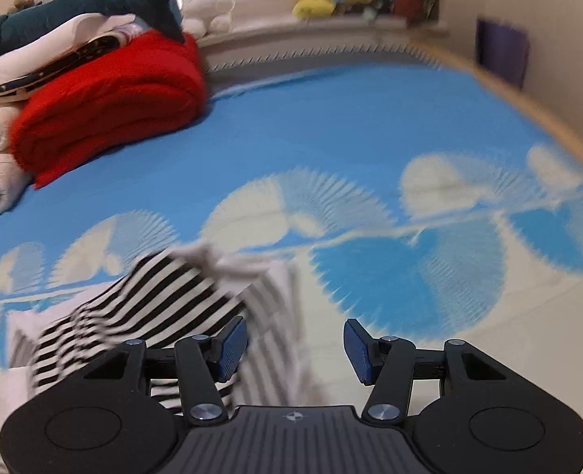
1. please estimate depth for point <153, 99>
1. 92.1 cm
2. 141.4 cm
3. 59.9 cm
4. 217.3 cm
3. 59.9 cm
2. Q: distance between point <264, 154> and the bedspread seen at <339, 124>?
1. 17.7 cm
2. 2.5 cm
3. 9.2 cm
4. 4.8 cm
1. 17.7 cm
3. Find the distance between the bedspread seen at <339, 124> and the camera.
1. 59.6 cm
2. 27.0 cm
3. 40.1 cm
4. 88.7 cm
1. 59.6 cm
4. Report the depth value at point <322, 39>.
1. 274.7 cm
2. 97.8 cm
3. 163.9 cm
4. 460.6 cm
2. 97.8 cm
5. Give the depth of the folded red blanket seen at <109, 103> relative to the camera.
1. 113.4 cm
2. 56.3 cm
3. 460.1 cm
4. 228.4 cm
2. 56.3 cm
